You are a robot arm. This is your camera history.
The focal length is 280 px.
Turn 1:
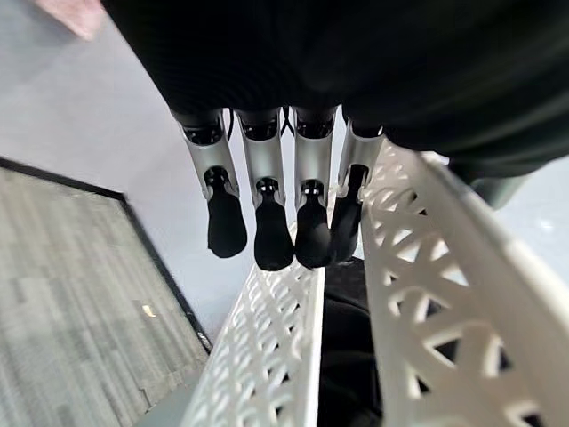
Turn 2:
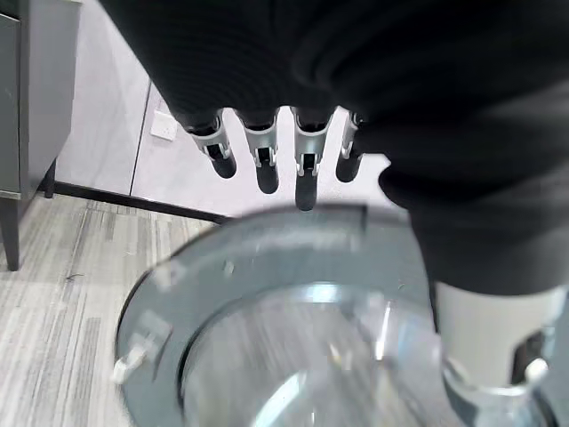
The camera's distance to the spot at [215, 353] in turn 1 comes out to 14.4 centimetres.
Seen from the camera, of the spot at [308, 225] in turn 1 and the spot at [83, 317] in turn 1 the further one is the spot at [83, 317] in turn 1.
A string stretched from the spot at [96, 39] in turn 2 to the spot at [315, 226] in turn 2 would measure 98.7 centimetres.
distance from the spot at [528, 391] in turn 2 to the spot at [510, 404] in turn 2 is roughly 0.6 centimetres
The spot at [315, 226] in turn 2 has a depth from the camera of 17.3 centimetres.
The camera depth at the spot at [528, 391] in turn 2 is 7.3 centimetres.
